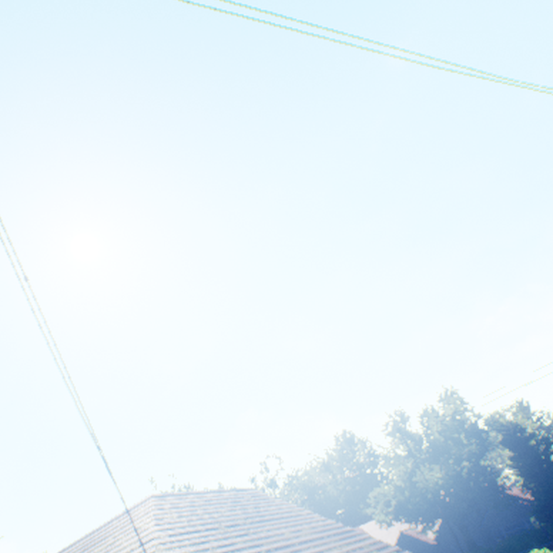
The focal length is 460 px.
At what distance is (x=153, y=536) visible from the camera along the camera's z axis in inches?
419

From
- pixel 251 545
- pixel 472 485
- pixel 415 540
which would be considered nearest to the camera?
pixel 251 545

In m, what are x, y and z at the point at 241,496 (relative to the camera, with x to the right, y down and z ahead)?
(-1.38, 8.66, 16.41)

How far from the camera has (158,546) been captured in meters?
10.0

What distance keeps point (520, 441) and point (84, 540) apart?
3521 cm

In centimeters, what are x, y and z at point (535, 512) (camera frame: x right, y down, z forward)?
(2045, 1931, 3554)

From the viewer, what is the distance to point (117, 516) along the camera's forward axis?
47.7 feet

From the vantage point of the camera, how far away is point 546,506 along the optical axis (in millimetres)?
34783

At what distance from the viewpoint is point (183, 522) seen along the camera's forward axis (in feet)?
39.7

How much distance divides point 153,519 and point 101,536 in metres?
3.55

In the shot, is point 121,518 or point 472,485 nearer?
point 121,518

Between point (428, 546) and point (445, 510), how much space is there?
37.2 ft

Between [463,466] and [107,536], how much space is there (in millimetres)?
36410

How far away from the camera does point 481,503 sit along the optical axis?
34625mm

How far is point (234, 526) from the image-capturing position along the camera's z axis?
1275cm

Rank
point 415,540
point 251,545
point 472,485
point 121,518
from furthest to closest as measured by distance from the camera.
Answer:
point 415,540, point 472,485, point 121,518, point 251,545

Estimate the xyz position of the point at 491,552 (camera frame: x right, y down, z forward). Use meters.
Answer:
(16.43, 21.75, 33.76)

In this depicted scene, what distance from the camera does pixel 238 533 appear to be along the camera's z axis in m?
12.2

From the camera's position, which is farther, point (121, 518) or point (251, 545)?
point (121, 518)

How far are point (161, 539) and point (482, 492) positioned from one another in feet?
110

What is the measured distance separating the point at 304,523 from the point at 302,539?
69.4 inches

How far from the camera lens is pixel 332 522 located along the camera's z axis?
15713 mm
